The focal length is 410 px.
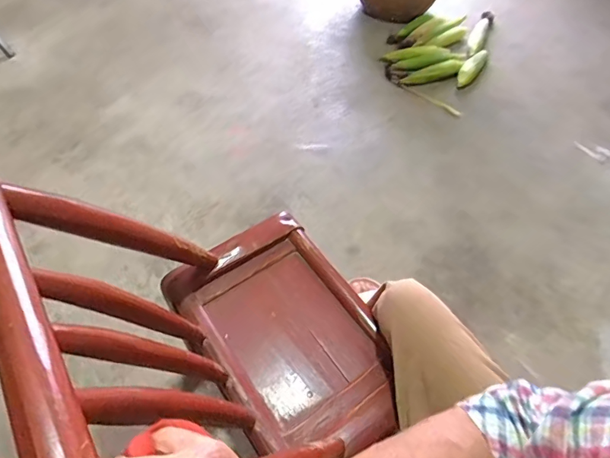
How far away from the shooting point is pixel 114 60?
1.728 m

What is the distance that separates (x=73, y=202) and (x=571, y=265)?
3.552 feet

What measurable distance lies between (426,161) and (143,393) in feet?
4.031

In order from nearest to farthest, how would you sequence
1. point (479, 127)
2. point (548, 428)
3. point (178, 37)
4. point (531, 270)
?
point (548, 428), point (531, 270), point (479, 127), point (178, 37)

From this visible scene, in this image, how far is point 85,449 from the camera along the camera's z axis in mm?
253

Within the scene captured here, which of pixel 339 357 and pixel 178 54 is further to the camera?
pixel 178 54

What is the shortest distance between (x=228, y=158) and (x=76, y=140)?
0.509 metres

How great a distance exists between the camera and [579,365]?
87.5 cm

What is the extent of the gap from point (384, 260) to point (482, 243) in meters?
0.253

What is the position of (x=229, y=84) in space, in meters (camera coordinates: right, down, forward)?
(-0.273, -0.522, 1.469)

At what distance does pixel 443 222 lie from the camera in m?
1.120

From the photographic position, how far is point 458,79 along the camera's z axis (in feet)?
4.955

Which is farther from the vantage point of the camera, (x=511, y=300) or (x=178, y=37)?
(x=178, y=37)

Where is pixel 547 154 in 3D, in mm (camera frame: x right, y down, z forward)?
(797, -245, 1350)

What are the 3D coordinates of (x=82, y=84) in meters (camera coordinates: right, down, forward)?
(-0.902, -0.587, 1.645)

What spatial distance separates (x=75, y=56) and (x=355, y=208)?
165.1 centimetres

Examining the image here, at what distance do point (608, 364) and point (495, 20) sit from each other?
1.611 meters

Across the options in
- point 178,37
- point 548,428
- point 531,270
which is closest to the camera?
point 548,428

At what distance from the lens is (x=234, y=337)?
2.104ft

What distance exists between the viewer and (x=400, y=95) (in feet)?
5.189

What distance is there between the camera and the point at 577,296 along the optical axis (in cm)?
97.8

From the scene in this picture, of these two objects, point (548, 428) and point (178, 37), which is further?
point (178, 37)

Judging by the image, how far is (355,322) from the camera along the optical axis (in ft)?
2.154
